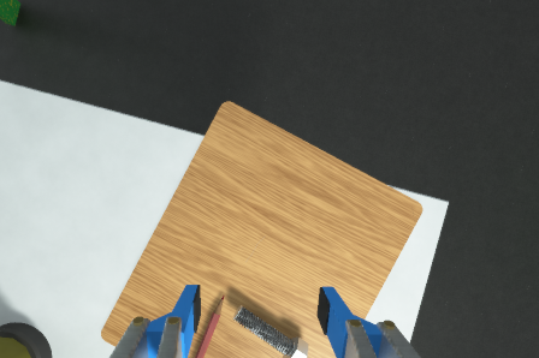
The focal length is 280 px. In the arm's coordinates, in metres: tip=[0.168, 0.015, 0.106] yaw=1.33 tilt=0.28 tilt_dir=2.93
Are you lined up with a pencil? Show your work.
Pencil: pixel (201, 353)
Going straight down, the gripper lands at: (252, 251)
Gap right in the picture ~ -0.060 m
Gap up in the picture ~ -0.126 m
Picture right, in the arm's axes = (cos(yaw), sin(yaw)) = (cos(1.33), sin(1.33)) = (0.238, 0.971)
Picture up, in the arm's axes = (-sin(yaw), cos(yaw)) = (-0.971, 0.238)
Move = gap right * picture right + gap up * picture up = -0.060 * (0.238, 0.971) + (-0.126) * (-0.971, 0.238) = (0.108, -0.088) m
Target = tip + move = (0.168, 0.015) + (0.108, -0.088) = (0.276, -0.073) m
Distance to move = sqrt(0.108**2 + (-0.088)**2) = 0.139 m
Lined up (within 0.02 m)? 0.139 >= 0.02, so no
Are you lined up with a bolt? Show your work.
Bolt: pixel (288, 347)
Going straight down, the gripper lands at: (252, 251)
Gap right in the picture ~ 0.044 m
Gap up in the picture ~ -0.110 m
Picture right, in the arm's axes = (cos(yaw), sin(yaw)) = (cos(1.33), sin(1.33)) = (0.238, 0.971)
Picture up, in the arm's axes = (-sin(yaw), cos(yaw)) = (-0.971, 0.238)
Move = gap right * picture right + gap up * picture up = 0.044 * (0.238, 0.971) + (-0.110) * (-0.971, 0.238) = (0.117, 0.017) m
Target = tip + move = (0.168, 0.015) + (0.117, 0.017) = (0.285, 0.032) m
Distance to move = sqrt(0.117**2 + 0.017**2) = 0.118 m
Lined up (within 0.02 m)? 0.118 >= 0.02, so no
